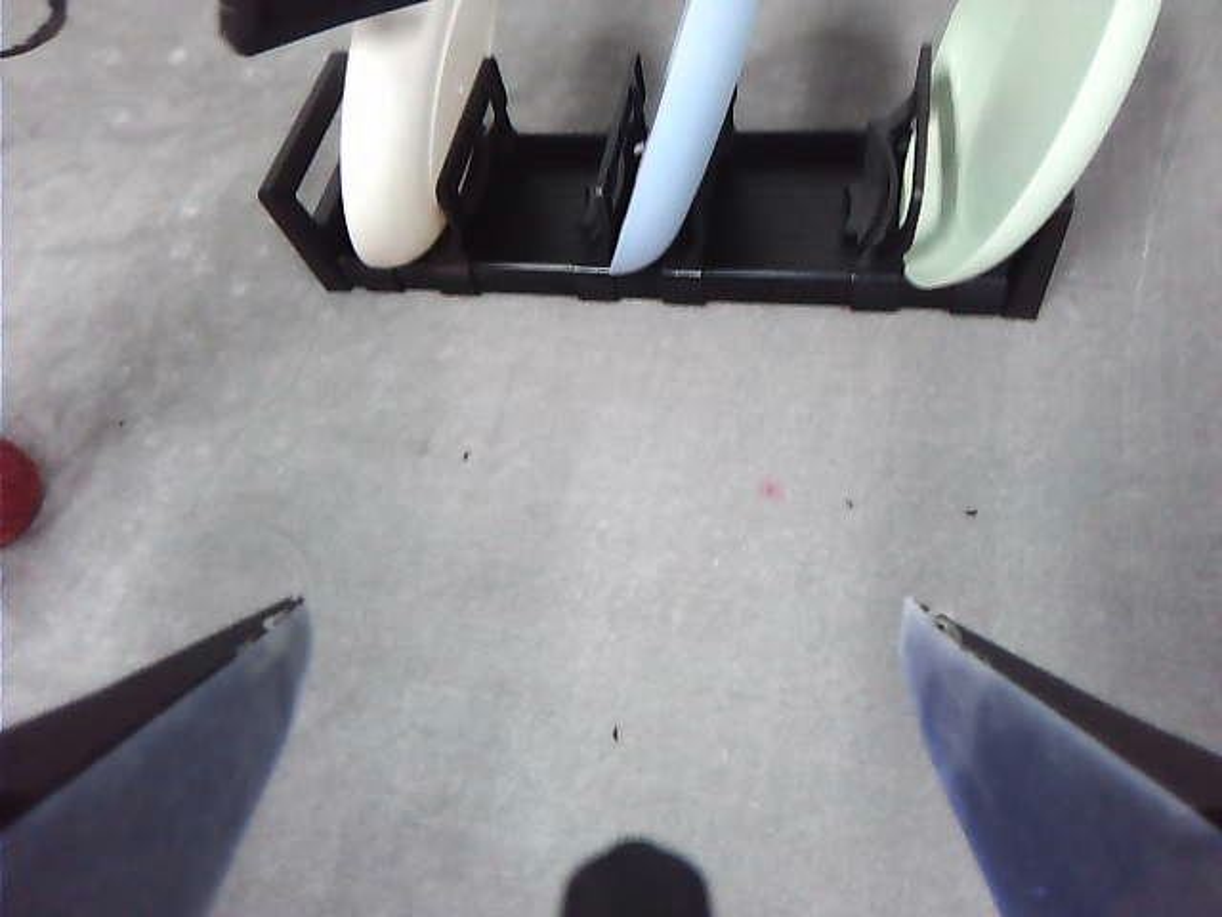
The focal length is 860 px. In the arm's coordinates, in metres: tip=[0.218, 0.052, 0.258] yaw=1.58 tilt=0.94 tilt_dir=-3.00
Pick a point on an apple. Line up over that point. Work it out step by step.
Apple: at (16, 490)
Going straight down, the gripper lands at: (724, 847)
Error right in the image ~ -0.357 m
Error up in the image ~ 0.172 m
Image right, in the arm's axes = (cos(yaw), sin(yaw)) = (cos(1.58), sin(1.58)) = (-0.009, 1.000)
Image up, in the arm's axes = (-sin(yaw), cos(yaw)) = (-1.000, -0.009)
Move = error right * image right + error up * image up = -0.357 * (-0.009, 1.000) + 0.172 * (-1.000, -0.009) = (-0.169, -0.359) m
Goal = tip + move = (0.218, 0.052) + (-0.169, -0.359) = (0.049, -0.307) m
Distance to move = sqrt((-0.169)**2 + (-0.359)**2) = 0.397 m
Lined up already (within 0.02 m)? 0.397 >= 0.02, so no
